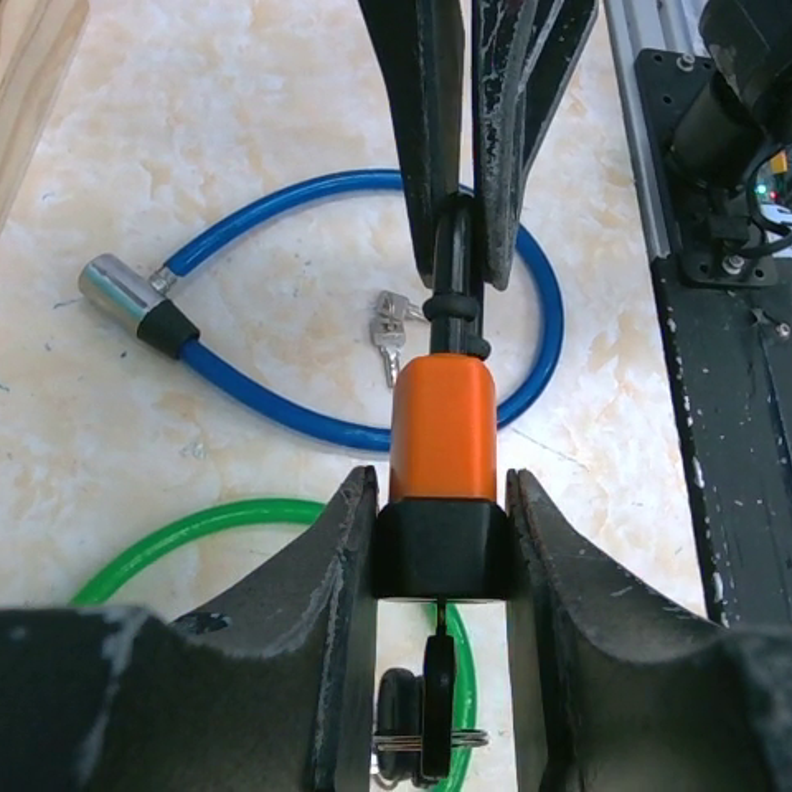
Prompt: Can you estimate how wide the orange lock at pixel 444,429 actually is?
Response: Just about 1.8 cm.

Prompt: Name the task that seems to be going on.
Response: Handling a lock with its key

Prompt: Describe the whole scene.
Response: Dark, worn gripper jaws hold an orange and black lock, with a black-headed key at its lower end, while another pair of dark fingers reaches its upper end. A blue cable lock, a pair of silver keys and a green cable lie on a pale, mottled tabletop. A metal rail and black equipment run along the right side, and a strip of wood shows at the upper left.

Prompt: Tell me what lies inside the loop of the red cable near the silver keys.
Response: The cable looped around the silver keys is blue, not red, and the small silver keys are what lie inside it.

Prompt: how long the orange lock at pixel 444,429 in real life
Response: I'd say 2.5 cm.

